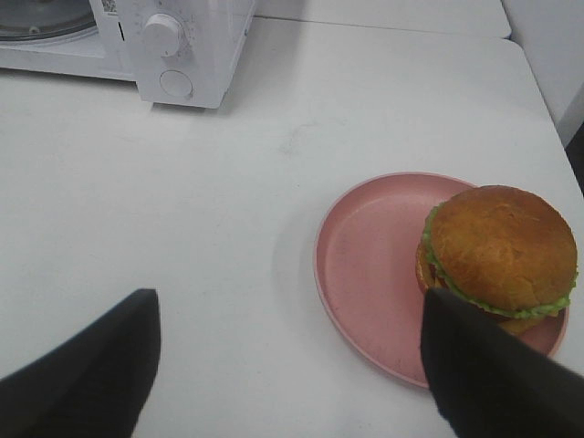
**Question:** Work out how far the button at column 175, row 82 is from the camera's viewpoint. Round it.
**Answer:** 50 cm.

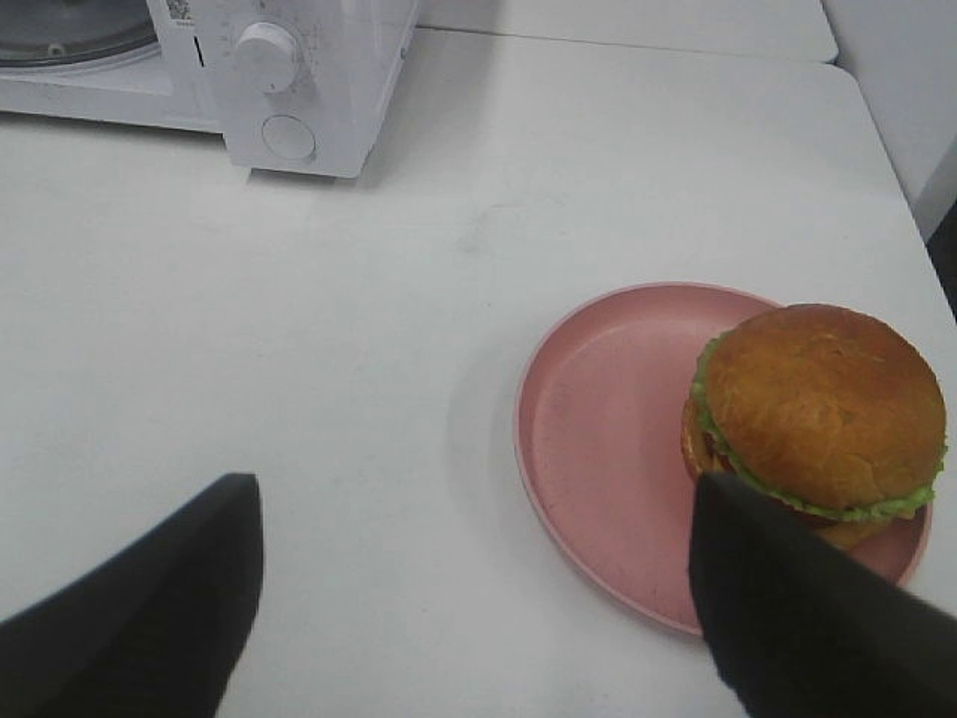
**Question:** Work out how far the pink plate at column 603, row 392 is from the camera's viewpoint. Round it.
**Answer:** 42 cm.

